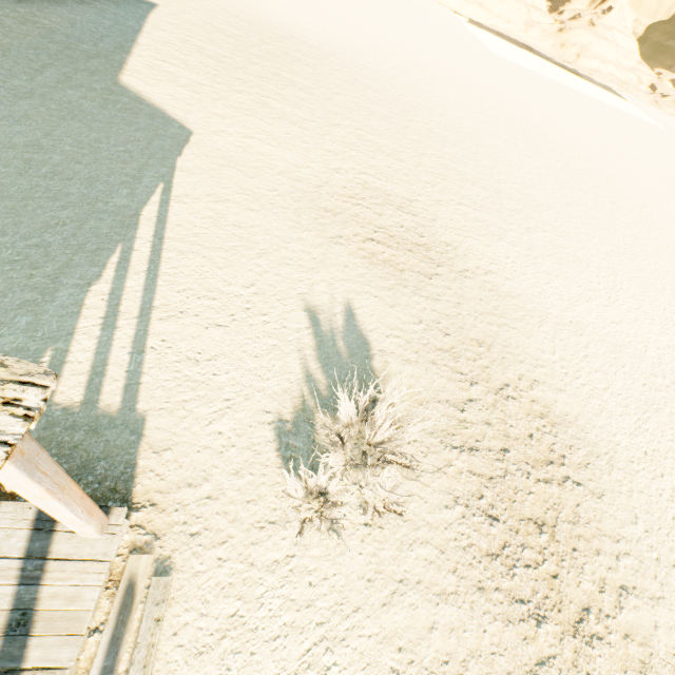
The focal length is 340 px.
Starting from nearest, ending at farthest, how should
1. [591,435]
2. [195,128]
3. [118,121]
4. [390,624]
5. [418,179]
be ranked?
[390,624], [591,435], [118,121], [195,128], [418,179]

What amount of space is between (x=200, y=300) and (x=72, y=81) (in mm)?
8612

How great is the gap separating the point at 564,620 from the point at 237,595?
4.46 m

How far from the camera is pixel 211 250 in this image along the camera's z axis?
6.96 metres

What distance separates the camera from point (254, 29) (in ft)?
58.5

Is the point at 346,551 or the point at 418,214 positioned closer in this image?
the point at 346,551

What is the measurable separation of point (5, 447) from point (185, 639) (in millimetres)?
3512

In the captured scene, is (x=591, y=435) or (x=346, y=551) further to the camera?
(x=591, y=435)

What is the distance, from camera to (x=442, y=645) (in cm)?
407

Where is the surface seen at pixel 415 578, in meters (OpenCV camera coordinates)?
(1.02, 3.16, 4.43)

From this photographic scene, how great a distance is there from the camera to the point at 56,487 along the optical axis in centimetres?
227

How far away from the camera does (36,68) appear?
9.18 metres

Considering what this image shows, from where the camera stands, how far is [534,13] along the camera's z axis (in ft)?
255

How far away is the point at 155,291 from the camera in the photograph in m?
5.94

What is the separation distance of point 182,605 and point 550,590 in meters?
4.92

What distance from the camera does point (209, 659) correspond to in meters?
3.43

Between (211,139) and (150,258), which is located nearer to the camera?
(150,258)

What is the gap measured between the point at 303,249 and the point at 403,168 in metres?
7.05

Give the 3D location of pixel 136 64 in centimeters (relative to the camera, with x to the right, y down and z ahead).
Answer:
(-661, -897, 1111)

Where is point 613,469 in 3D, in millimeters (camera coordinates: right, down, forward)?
(5392, 2588, 6598)

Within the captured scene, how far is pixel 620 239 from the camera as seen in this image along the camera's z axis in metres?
14.9

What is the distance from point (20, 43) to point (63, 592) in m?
14.3

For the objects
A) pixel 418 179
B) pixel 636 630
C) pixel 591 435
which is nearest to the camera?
pixel 636 630
